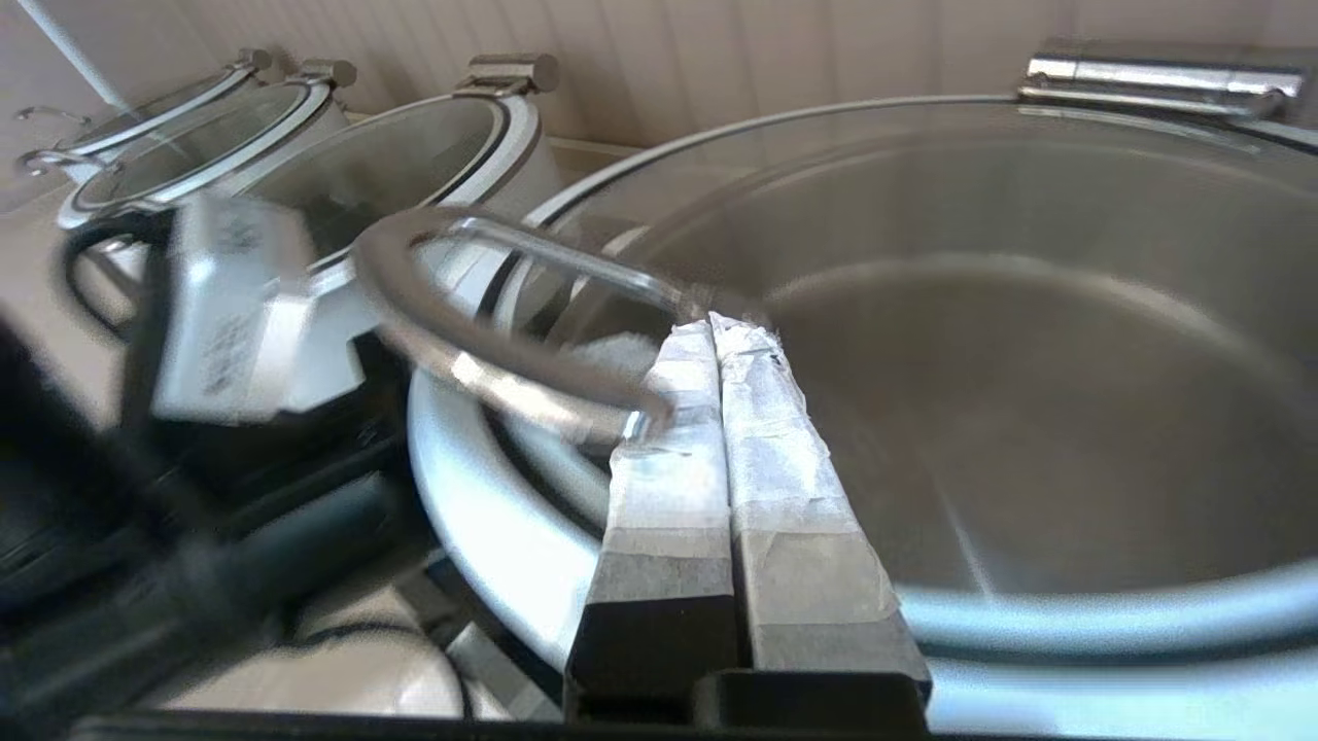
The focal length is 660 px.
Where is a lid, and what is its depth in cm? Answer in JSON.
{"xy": [227, 125], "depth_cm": 84.6}
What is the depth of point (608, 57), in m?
0.608
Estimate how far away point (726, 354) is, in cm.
12.0
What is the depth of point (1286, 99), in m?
0.264
